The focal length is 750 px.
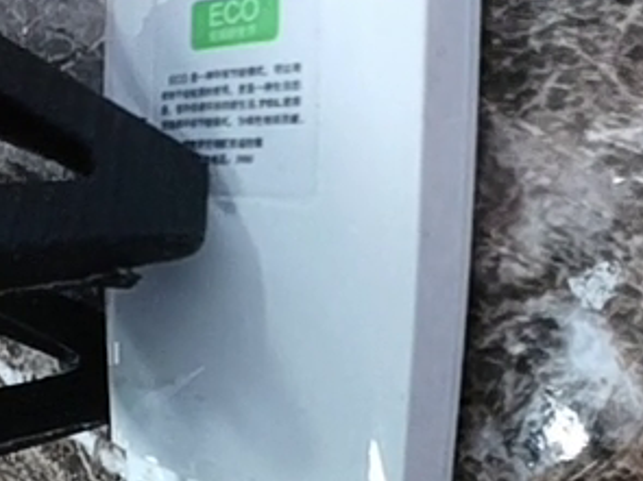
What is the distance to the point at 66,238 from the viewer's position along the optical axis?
0.078 m

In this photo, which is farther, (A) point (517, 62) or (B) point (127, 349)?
(B) point (127, 349)

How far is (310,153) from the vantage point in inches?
3.42

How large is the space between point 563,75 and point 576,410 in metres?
0.041

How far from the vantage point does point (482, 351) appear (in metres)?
0.095

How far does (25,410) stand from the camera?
11.7 cm

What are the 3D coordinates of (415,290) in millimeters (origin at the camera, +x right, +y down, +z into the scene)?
(10, 5, 82)

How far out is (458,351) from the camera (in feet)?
0.296

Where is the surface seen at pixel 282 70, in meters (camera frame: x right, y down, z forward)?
(-0.005, -0.020, 0.088)

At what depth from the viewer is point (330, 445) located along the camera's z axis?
0.090m

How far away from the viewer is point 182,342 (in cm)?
10.3

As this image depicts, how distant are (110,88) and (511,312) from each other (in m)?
0.065

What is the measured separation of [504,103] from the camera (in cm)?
9.0

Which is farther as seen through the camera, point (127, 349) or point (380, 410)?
point (127, 349)

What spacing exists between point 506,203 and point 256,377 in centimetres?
3.9

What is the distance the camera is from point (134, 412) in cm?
11.1

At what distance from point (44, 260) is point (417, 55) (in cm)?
4.6

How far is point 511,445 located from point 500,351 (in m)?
0.013

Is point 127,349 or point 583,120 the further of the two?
point 127,349

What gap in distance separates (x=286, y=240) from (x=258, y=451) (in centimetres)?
2.9

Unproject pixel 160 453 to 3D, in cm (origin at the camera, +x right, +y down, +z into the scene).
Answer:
(-2.5, 3.2, 10.9)
